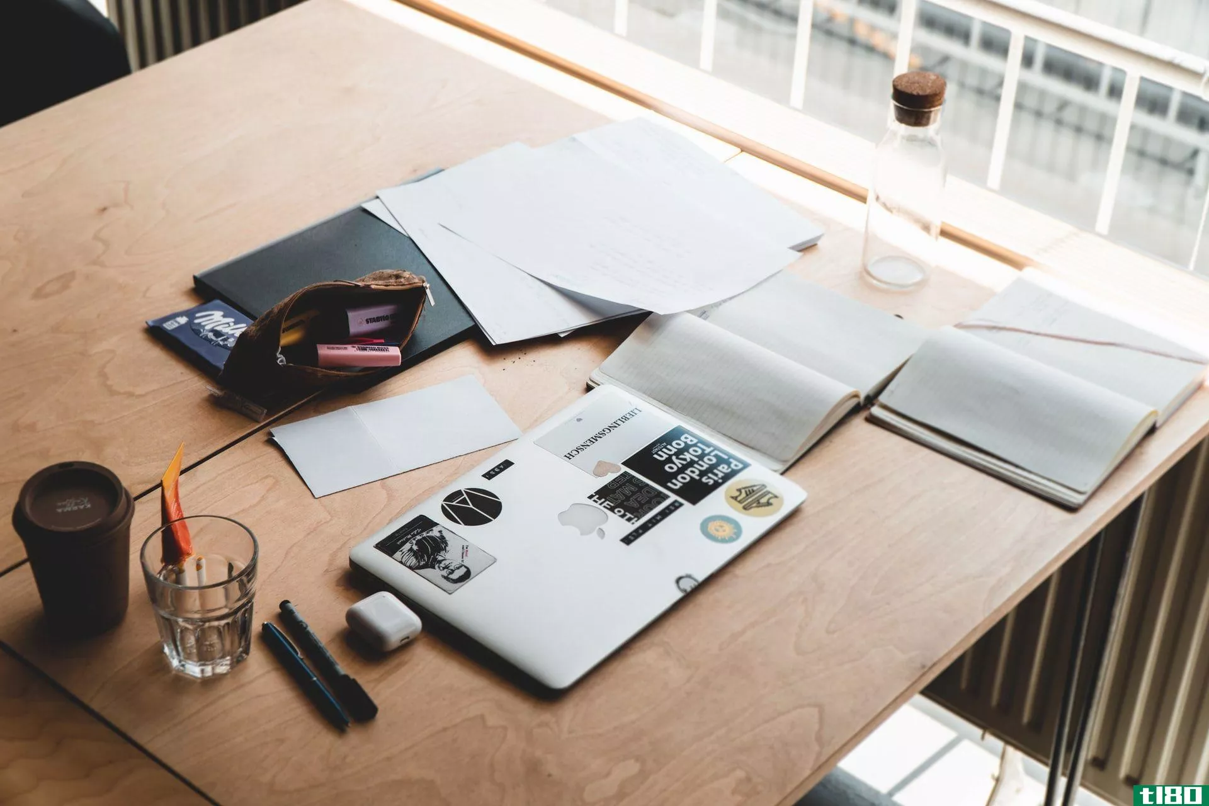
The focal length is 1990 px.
**Quick one: the silver laptop at 578,534 or the glass bottle at 907,187, which is farther out from the camera?**
glass bottle

**How big is the silver laptop at 578,534 along its longest side? Answer in meters. Number only.**
0.32

**Distance of the glass bottle at 907,187 relative to the open notebook at 764,364? Answer in meters. Number only.**
0.28

**How far does the glass bottle at 907,187 extend at its longest? Answer in meters. Number only.**
0.21

**What is the longest dimension of the open notebook at 764,364? Answer in meters. Number only.**
0.29

**The black folder at 339,262 — depth? Answer in meters. Number only.**
1.88

**teleop here, will the glass bottle at 907,187 fit between the pads at 0.13 meters open?**
yes

